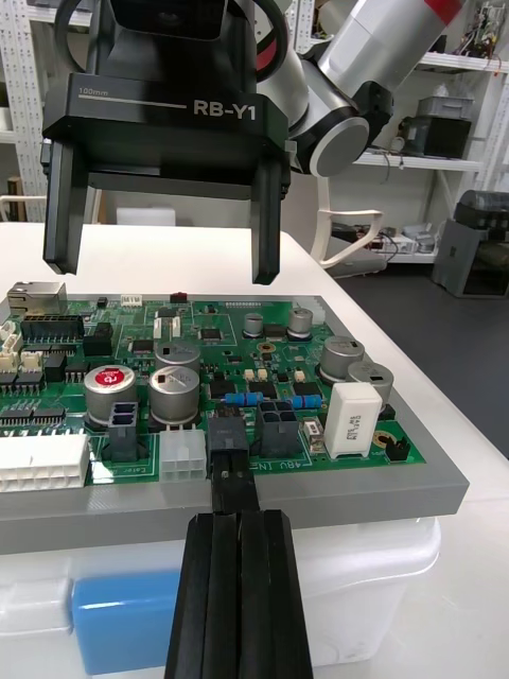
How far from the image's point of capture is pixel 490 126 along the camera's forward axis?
289.9cm

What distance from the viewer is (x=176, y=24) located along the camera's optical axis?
15.4cm

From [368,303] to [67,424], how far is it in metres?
2.942

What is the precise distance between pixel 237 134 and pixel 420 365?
2.262 m

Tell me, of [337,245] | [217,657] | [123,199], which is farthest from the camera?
[123,199]

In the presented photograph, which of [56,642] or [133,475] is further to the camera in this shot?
[56,642]

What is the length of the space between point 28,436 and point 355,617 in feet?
0.556

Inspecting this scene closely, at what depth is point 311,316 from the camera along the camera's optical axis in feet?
0.707

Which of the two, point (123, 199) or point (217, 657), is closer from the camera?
point (217, 657)

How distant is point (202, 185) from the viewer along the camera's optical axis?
0.195m

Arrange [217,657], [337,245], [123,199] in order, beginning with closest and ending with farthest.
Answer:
[217,657] < [337,245] < [123,199]

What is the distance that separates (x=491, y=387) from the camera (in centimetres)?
205.2

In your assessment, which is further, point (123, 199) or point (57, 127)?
point (123, 199)

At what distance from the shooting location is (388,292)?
3178 millimetres

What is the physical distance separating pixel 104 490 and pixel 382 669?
0.202 metres

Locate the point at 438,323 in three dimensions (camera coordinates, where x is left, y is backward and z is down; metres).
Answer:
(-1.231, -2.723, -0.096)

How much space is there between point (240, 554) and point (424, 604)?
23.0cm

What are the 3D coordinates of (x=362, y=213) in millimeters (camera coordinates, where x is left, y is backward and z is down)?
(-447, -1671, -500)

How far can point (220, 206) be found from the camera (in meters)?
2.794

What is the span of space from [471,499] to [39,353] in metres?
0.339

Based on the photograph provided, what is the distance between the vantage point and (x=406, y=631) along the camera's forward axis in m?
0.242

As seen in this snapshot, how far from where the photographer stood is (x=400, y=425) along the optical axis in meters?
0.162

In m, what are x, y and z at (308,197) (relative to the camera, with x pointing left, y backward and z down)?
(-0.224, -1.631, -0.549)
